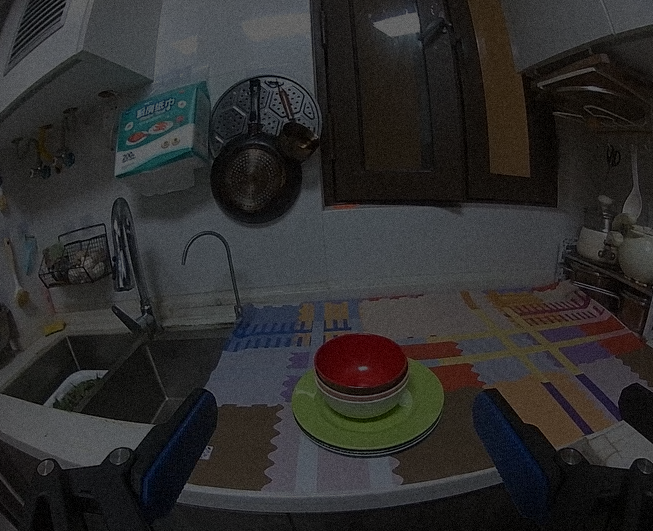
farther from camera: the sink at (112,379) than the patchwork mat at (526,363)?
Yes.

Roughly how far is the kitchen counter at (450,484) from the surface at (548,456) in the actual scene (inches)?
11.6 in.

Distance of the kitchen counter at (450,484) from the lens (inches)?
10.4 in.

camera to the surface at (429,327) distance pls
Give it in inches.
25.0 in.

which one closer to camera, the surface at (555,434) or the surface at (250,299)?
The surface at (555,434).

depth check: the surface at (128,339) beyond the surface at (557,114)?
Yes.

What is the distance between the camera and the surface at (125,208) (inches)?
24.0 in.

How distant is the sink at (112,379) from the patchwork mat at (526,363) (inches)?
33.9 in.

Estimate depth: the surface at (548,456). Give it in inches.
2.2 in.

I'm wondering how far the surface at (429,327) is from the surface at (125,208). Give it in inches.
29.3 in.

